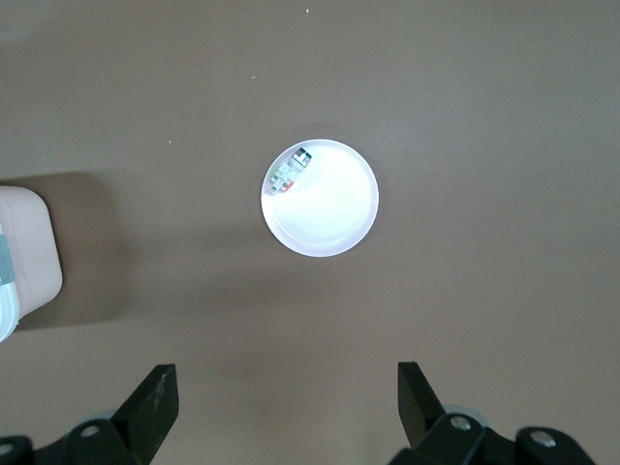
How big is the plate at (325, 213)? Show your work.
Real size ~ 18.3 cm
Opposite edges: (320, 139), (320, 256)
Size in pixels = 256 - 139 = 117 px
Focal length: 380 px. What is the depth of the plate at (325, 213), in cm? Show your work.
Depth = focal length * real size / size in pixels = 380 * 18.3 / 117 = 59.4 cm
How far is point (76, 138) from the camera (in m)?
0.60
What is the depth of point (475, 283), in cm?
62.1
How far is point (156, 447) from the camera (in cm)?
12.8
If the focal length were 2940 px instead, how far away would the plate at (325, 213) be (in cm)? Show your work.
Depth = focal length * real size / size in pixels = 2940 * 18.3 / 117 = 459.8 cm
